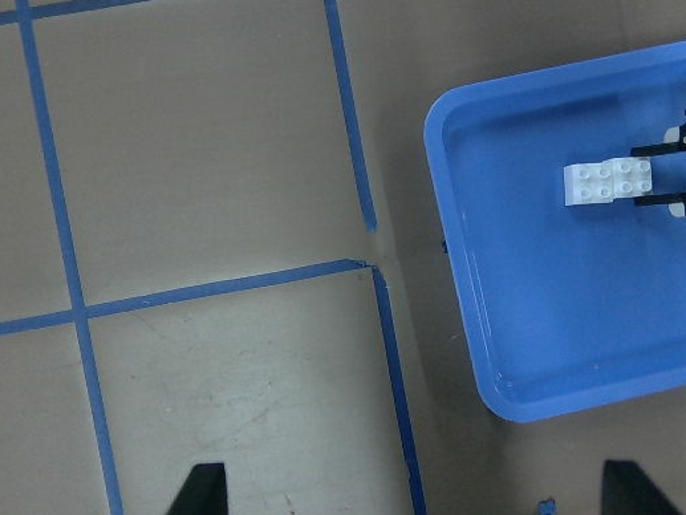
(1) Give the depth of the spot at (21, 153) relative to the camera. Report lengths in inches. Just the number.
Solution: 19.5
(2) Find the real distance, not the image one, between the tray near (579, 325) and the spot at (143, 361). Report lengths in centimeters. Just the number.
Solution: 35.6
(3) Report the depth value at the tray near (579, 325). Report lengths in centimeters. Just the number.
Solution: 50.4
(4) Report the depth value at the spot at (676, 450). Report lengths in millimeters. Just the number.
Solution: 509
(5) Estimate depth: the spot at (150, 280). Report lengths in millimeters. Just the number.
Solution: 501
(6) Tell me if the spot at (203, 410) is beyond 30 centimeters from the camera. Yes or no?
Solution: yes
